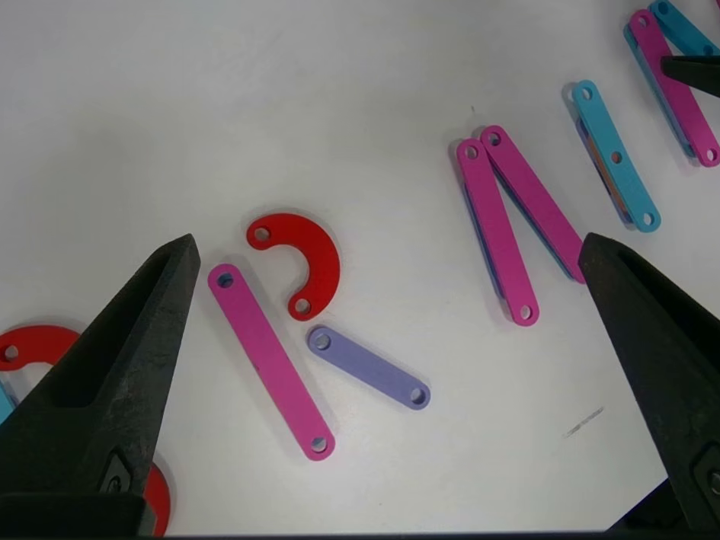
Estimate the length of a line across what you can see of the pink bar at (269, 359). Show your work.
Actual span ≈ 13.1 cm
Edges: (217, 266), (325, 458)
Span in pixels = √((325 - 217)² + (458 - 266)²) = 220 px
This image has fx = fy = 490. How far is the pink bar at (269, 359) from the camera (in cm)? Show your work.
Distance = focal length × actual span / span in pixels = 490 × 13.1 / 220 = 29.2 cm
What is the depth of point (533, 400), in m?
0.336
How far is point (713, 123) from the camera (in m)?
0.384
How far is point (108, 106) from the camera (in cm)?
28.9
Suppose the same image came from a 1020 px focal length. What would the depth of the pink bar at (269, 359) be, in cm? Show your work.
Distance = focal length × actual span / span in pixels = 1020 × 13.1 / 220 = 60.7 cm
